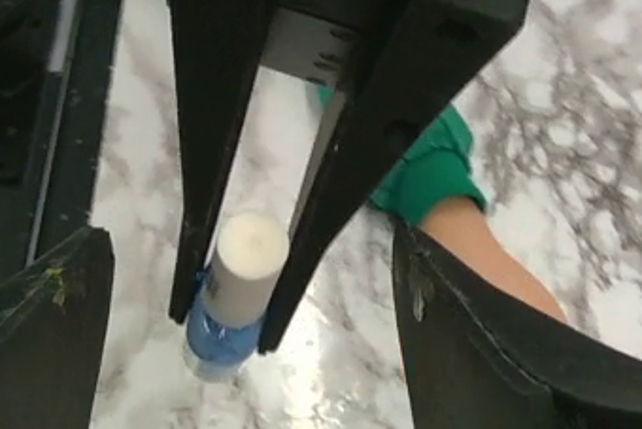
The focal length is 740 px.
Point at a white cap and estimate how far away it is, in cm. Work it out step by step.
Location: (252, 244)
Edge pixels: (211, 258), (276, 280)
Apparent span = sqrt((276 - 211)^2 + (280 - 258)^2) = 69 px
Actual span ≈ 1.4 cm
Depth = focal length * actual span / apparent span = 740 * 1.4 / 69 = 15.0 cm
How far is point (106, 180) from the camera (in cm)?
53.0
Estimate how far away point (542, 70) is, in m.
0.637
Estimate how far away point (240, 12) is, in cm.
14.8
